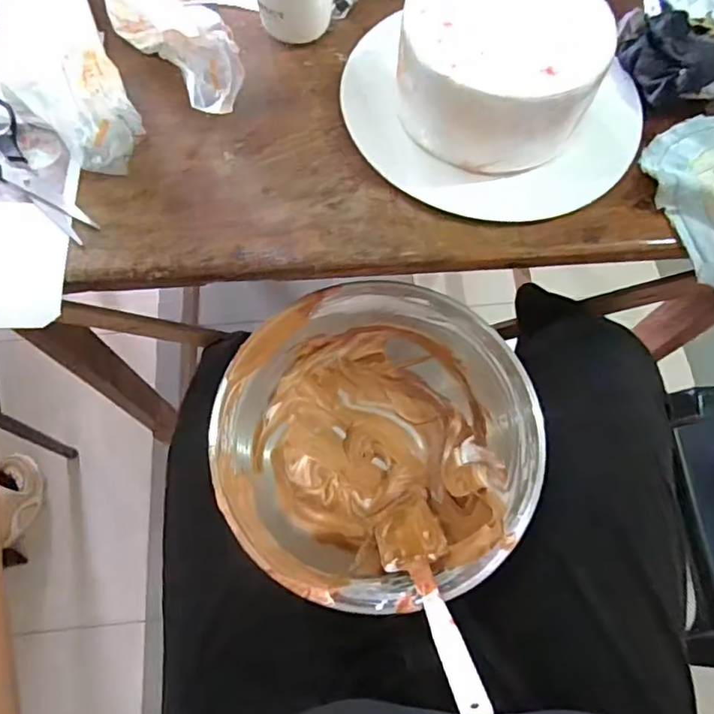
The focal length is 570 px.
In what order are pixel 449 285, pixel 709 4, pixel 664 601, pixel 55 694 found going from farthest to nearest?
pixel 449 285 → pixel 55 694 → pixel 709 4 → pixel 664 601

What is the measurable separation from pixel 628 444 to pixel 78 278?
421 mm

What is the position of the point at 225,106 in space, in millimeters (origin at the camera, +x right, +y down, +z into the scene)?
(-100, -191, 431)

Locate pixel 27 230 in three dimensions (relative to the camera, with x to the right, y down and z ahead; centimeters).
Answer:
(-24.0, -9.2, 41.5)

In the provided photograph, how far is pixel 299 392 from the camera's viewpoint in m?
0.513

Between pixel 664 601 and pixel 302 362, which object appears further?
pixel 302 362

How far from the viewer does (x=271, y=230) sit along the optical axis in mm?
423

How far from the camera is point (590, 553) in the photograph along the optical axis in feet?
1.369

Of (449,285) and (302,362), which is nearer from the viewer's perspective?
(302,362)

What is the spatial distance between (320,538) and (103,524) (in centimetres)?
89.7

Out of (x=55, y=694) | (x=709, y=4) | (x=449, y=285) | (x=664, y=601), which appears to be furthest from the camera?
(x=449, y=285)

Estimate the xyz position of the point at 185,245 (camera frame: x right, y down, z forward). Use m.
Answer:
(-0.125, -0.082, 0.416)

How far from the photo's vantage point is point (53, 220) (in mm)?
419

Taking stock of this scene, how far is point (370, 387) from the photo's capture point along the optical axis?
53.8 centimetres

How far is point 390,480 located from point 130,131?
13.74 inches

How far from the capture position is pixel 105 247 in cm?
41.6

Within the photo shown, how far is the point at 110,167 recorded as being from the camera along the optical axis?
431 millimetres

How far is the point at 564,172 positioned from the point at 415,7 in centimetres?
16.3

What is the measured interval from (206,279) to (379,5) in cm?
30.3

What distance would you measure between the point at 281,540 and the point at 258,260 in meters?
0.215

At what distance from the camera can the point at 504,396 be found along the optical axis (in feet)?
1.530

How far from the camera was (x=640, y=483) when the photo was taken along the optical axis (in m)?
0.427

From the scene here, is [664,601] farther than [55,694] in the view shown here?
No
